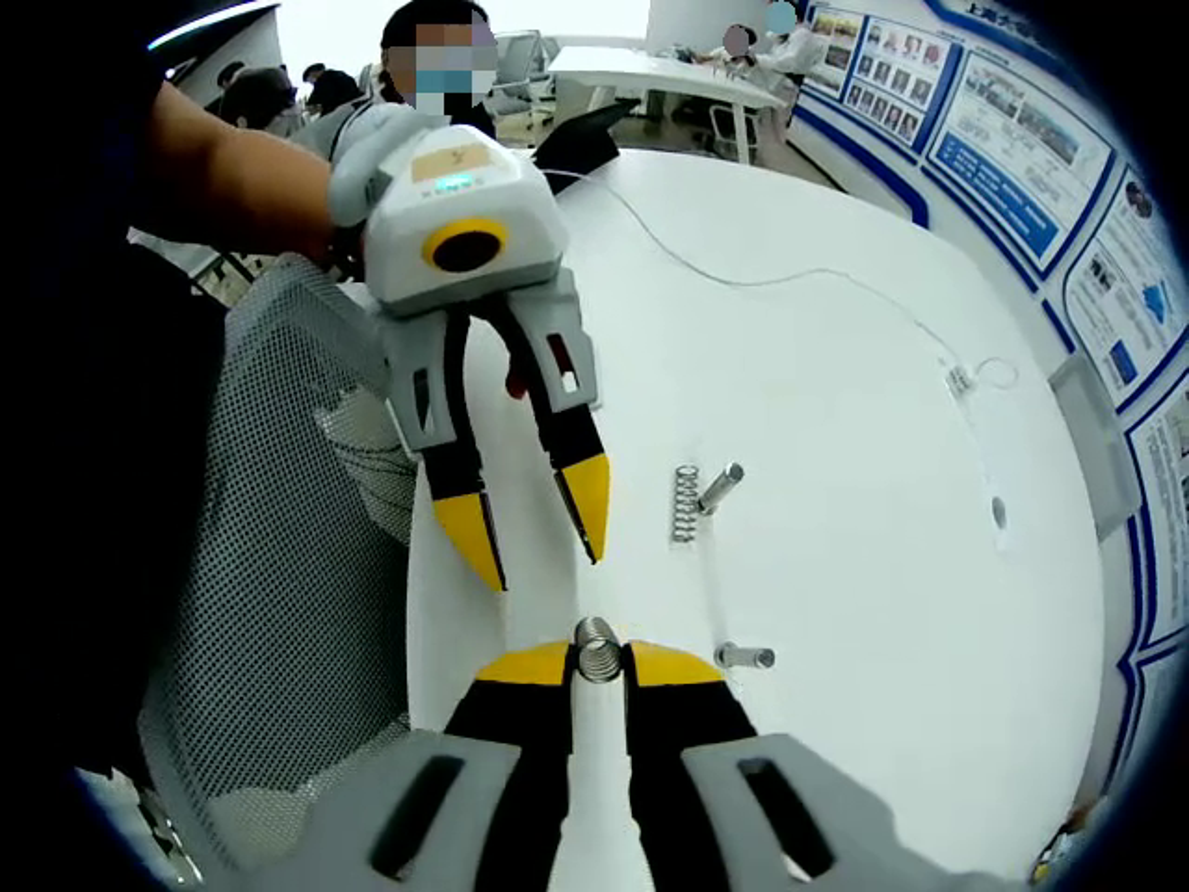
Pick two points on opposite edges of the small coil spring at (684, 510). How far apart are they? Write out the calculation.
Actual span: about 5.3 cm
Endpoints: (683, 542), (687, 466)
Apparent span = sqrt((687 - 683)^2 + (542 - 466)^2) = 76 px
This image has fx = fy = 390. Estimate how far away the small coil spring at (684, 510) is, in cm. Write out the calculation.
Depth = focal length * actual span / apparent span = 390 * 5.3 / 76 = 27.2 cm
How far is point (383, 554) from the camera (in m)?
0.247
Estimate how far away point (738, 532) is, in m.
0.256
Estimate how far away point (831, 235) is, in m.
0.458
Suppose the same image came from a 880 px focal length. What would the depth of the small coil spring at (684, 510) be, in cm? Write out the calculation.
Depth = focal length * actual span / apparent span = 880 * 5.3 / 76 = 61.4 cm
